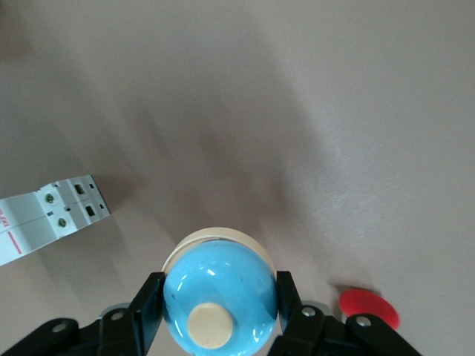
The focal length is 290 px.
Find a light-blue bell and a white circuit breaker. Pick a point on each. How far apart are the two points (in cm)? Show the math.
Light-blue bell: at (215, 285), depth: about 12.5 cm
White circuit breaker: at (51, 215), depth: about 18.3 cm
Difference across the image: about 11.3 cm
Depth difference = 18.3 - 12.5 = 5.8 cm
Total distance = sqrt(difference across the image^2 + depth difference^2) = sqrt(11.3^2 + 5.8^2) = 12.7 cm
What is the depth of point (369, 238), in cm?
20.3
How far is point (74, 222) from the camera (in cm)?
18.5
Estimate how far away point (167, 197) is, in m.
0.22
